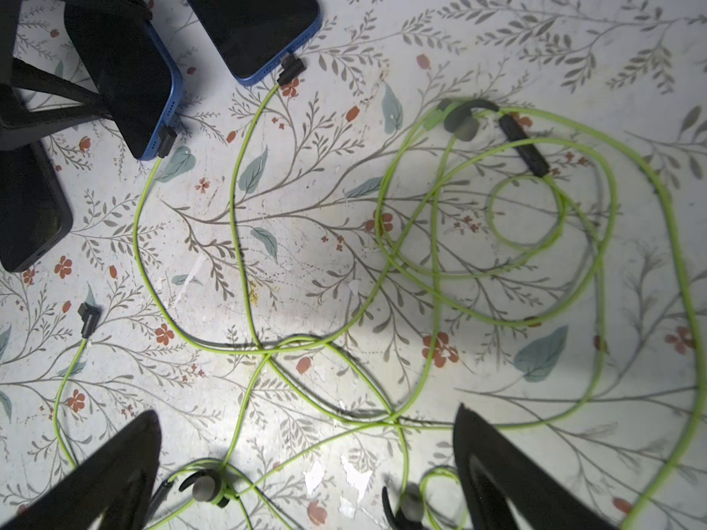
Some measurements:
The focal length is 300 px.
What is the distance that the fingertips are from the black plug at (166, 140)?
0.192 meters away.
What is the distance that the fingertips are from the loose plug at (87, 316)?
0.204 meters away.
What is the distance that the fingertips are from the wired earphones at (266, 352)?
0.097 meters away.
What is the distance that the fingertips are from the black phone at (16, 197)?
0.296 meters away.
